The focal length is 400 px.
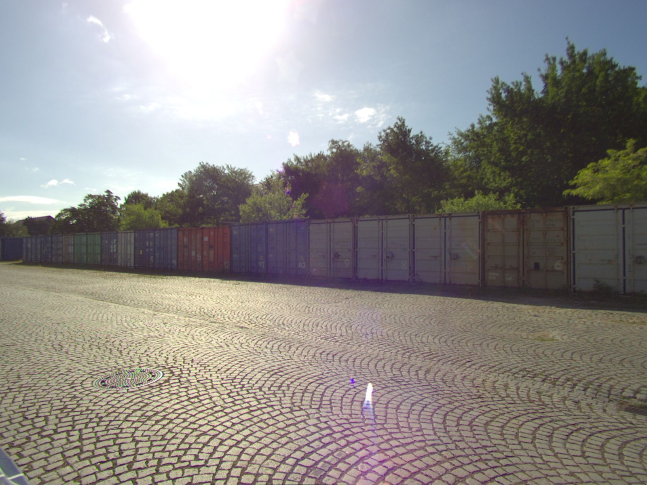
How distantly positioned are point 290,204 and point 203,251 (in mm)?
7537

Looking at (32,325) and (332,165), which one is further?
(332,165)

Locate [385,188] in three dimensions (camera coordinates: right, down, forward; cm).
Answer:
(523, -447, 3488)

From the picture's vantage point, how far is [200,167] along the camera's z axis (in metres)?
55.0

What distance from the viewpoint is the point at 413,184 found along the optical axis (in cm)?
3483

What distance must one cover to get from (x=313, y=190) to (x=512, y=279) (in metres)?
33.8

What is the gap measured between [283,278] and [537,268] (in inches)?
397

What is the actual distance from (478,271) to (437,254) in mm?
1480

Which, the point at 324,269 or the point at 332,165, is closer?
the point at 324,269

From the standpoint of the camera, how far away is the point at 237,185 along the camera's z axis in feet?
168

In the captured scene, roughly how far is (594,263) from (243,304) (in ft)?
32.2

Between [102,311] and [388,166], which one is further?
[388,166]

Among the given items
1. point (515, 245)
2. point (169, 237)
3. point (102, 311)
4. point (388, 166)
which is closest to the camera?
point (102, 311)

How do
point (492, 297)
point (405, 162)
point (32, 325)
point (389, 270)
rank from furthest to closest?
point (405, 162)
point (389, 270)
point (492, 297)
point (32, 325)

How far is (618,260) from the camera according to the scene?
450 inches

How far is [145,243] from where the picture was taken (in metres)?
25.9

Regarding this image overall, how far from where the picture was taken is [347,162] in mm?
43370

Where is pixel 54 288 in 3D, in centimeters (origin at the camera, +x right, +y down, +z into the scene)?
(-1067, 178, 1547)

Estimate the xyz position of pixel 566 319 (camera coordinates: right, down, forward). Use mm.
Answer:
(4912, 1504, 8443)

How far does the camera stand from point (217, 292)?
1316 centimetres

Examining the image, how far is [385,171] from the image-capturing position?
36.2 meters

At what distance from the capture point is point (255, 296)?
1214 centimetres

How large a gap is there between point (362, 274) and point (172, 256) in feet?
43.7
